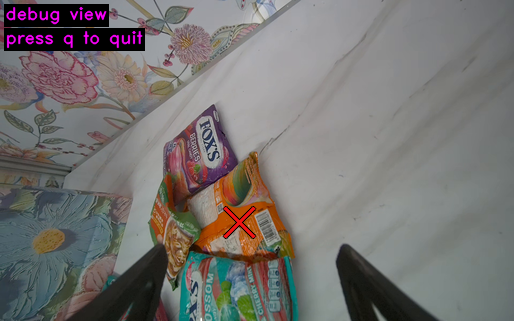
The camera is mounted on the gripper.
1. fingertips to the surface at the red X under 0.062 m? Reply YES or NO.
NO
